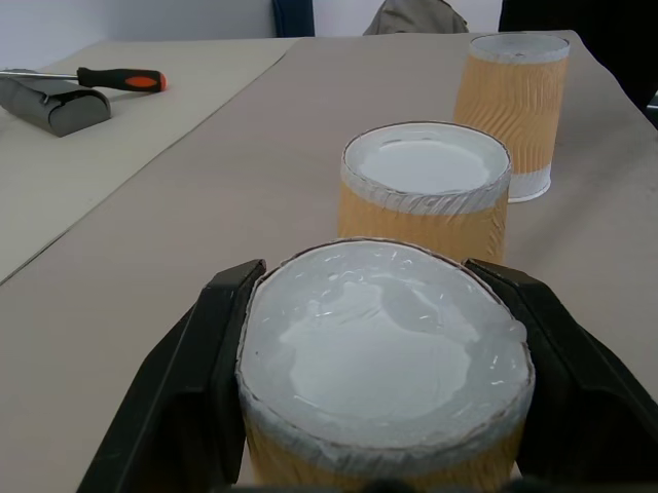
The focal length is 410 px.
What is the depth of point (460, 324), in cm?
7.0
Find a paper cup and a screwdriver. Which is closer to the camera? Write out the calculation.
Paper cup: at (512, 79), depth: about 21.1 cm
Screwdriver: at (126, 79), depth: about 45.7 cm
Compare the depths: 21.1 < 45.7
Closer to the camera: paper cup
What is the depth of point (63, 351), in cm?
18.1
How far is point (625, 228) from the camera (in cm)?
21.7
